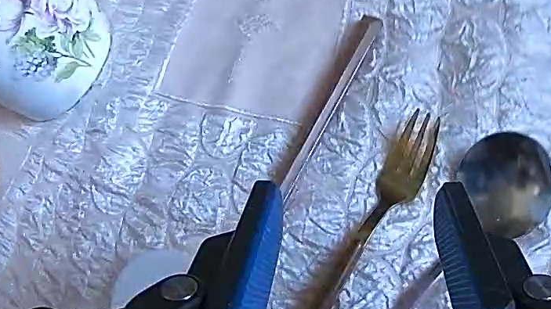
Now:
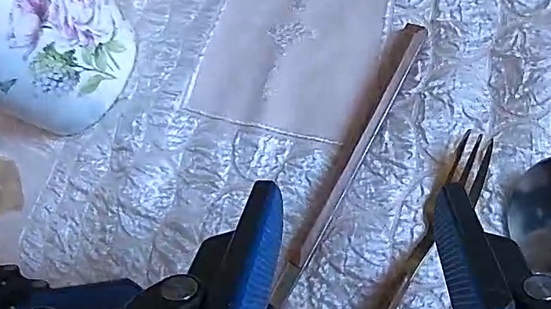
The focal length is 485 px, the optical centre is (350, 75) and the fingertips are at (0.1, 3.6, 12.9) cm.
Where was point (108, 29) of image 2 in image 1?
[85, 18]
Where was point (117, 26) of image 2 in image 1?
[93, 17]
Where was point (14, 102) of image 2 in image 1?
out of view
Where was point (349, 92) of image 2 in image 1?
[308, 77]
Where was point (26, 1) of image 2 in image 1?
out of view
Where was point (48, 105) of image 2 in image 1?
[26, 89]
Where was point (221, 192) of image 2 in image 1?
[189, 170]
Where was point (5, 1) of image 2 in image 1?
out of view
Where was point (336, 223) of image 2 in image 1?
[295, 196]
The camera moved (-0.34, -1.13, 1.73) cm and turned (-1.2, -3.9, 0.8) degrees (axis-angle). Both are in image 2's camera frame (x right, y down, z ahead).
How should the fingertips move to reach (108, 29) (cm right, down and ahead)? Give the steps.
Same point in image 1: (85, 18)
Lens distortion: too large to triangulate
Depth by eye ≈ 25.6 cm
Right of the camera ≈ -14.1 cm
Down from the camera ≈ -2.7 cm
Offset = (right, down, depth) - fingertips = (-14.1, -2.7, 25.6) - (0.1, 3.6, 12.9) = (-14.2, -6.3, 12.7) cm
Between the fingers? no
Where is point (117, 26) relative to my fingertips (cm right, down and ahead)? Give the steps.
Same point in image 1: (93, 17)
Lens distortion: too large to triangulate
Depth by eye ≈ 26.7 cm
Right of the camera ≈ -14.1 cm
Down from the camera ≈ -2.9 cm
Offset = (right, down, depth) - fingertips = (-14.1, -2.9, 26.7) - (0.1, 3.6, 12.9) = (-14.2, -6.5, 13.8) cm
Between the fingers? no
